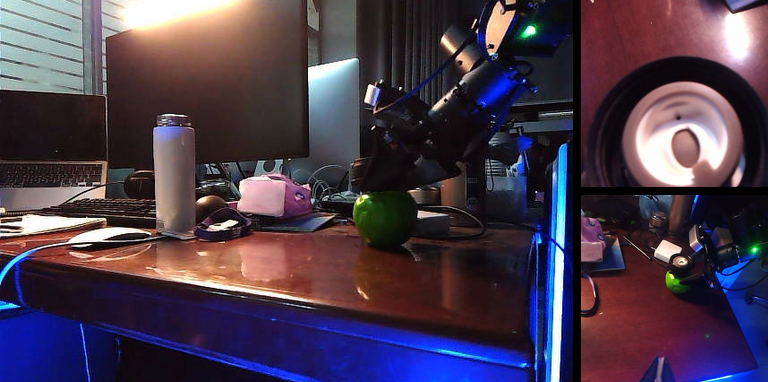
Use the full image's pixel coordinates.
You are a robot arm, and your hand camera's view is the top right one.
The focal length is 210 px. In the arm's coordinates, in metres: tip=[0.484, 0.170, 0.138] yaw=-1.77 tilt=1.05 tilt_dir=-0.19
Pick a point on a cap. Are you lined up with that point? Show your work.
Cap: pixel (681, 132)
Where the gripper would land if lowered straight down: (678, 157)
Gap right in the picture ≈ 0.003 m
Gap up in the picture ≈ 0.005 m
Picture right, in the arm's axes = (cos(yaw), sin(yaw)) = (cos(-1.77), sin(-1.77)) = (-0.198, -0.980)
Picture up, in the arm's axes = (-sin(yaw), cos(yaw)) = (0.980, -0.198)
Move = gap right · picture right + gap up · picture up = 0.003 · (-0.198, -0.980) + 0.005 · (0.980, -0.198) = (0.004, -0.004) m
Goal = tip + move = (0.484, 0.170) + (0.004, -0.004) = (0.488, 0.166) m
Distance to move = √(0.004² + (-0.004)²) = 0.006 m
Lined up (within 0.02 m)? 0.006 < 0.02, so yes
